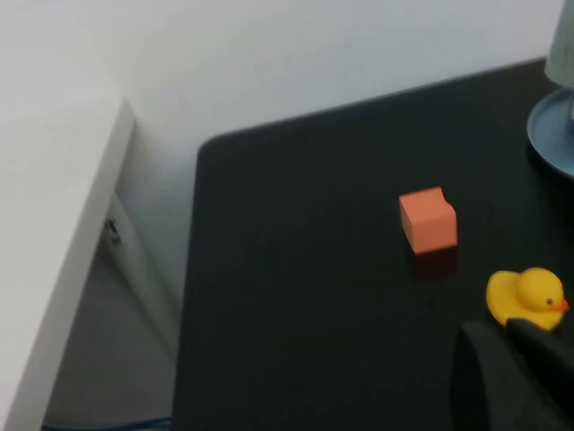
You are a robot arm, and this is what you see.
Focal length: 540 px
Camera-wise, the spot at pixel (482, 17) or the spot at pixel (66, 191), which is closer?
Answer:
The spot at pixel (66, 191).
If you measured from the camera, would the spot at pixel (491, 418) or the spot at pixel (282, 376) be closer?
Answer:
The spot at pixel (491, 418).
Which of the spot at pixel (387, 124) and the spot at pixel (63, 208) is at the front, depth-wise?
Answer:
The spot at pixel (63, 208).
